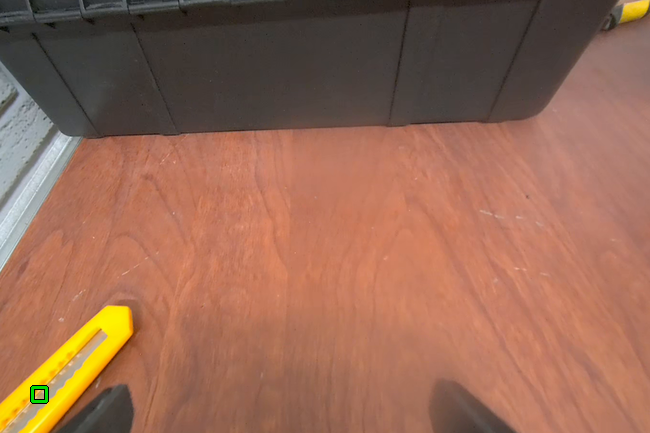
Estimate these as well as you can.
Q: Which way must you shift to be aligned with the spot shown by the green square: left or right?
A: left
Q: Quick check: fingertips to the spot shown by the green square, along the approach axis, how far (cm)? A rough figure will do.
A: 5
